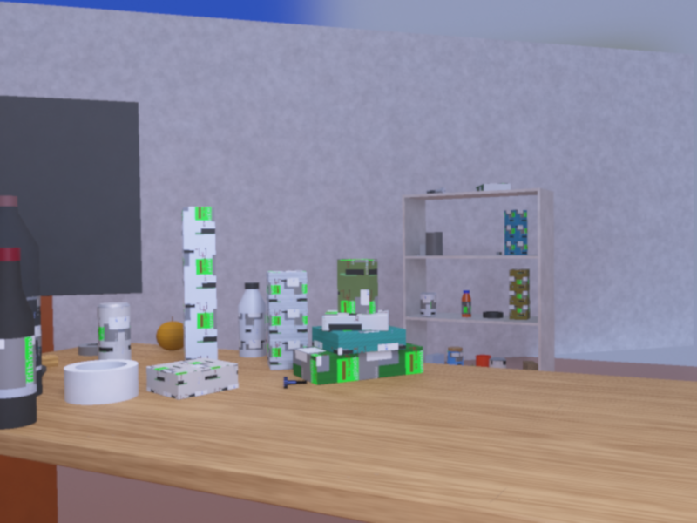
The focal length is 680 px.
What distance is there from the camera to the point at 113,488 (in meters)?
2.567

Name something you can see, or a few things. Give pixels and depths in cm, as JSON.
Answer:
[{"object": "box", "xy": [286, 316], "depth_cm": 124.5}]

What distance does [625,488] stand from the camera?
0.628m

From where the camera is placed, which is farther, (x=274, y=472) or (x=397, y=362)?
(x=397, y=362)

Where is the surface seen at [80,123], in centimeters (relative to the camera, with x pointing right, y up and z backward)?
(-47.9, 24.7, -120.7)

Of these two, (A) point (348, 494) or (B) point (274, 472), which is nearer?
(A) point (348, 494)

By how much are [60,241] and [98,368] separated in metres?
0.266

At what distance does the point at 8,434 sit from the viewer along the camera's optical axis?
33.19 inches

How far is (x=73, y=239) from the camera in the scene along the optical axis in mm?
1208

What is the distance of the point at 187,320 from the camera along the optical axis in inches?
47.10

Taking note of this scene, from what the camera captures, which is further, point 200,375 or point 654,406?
point 200,375

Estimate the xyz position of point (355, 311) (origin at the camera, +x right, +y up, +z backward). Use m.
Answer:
(0.013, -0.087, -1.177)

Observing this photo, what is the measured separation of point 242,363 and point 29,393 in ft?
1.588

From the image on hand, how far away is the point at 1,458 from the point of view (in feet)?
5.308

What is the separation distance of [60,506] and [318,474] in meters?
2.087

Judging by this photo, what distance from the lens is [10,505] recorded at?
5.377ft

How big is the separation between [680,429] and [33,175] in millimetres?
1084

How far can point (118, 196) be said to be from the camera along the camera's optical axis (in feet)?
4.032
